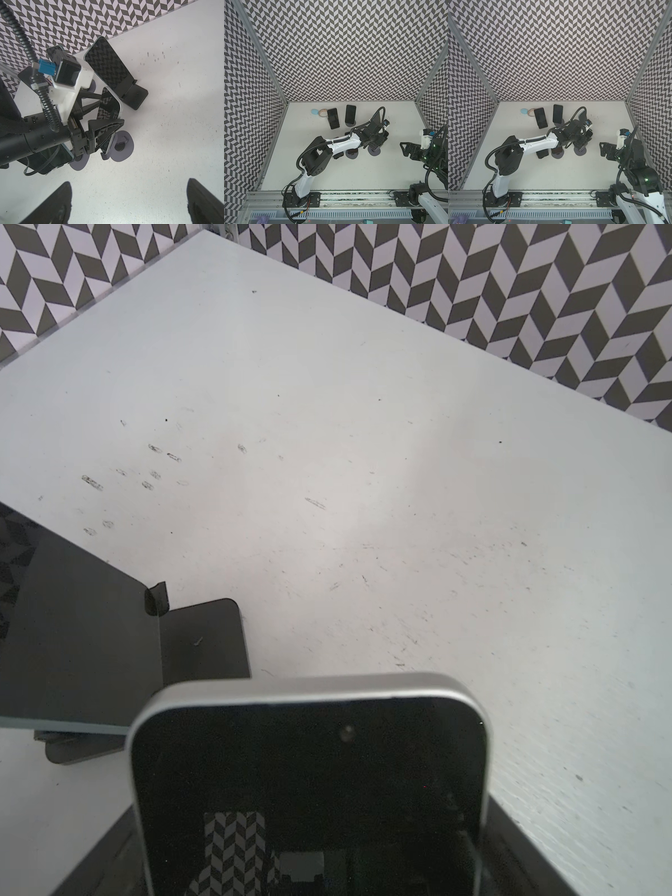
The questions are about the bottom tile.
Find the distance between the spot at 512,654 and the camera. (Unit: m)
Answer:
Close to 0.239 m.
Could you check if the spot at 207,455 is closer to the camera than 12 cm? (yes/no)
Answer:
no
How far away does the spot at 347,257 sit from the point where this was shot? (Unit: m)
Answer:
Around 0.453 m.
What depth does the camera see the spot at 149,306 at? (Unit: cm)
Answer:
The depth is 37.8 cm.
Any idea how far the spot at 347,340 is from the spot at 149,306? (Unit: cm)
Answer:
Best guess: 20.2 cm.
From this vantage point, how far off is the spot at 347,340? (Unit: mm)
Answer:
Approximately 370 mm.
